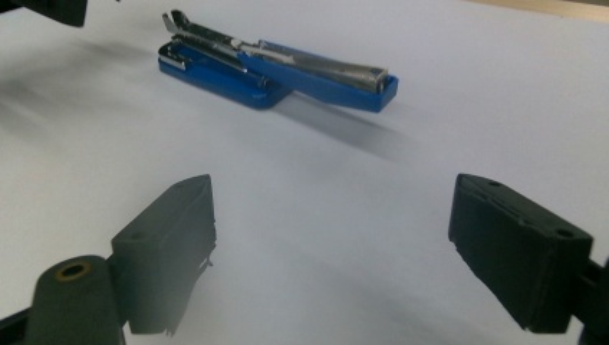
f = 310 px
range to pixel (155, 150):
20.7 centimeters.
depth at the stapler seen at (277, 68):
20.5 centimeters.
depth difference (pixel (65, 45) farther than pixel (434, 327)):
21.0 centimeters.
camera-to-pixel (341, 163) distance:
18.6 centimeters.
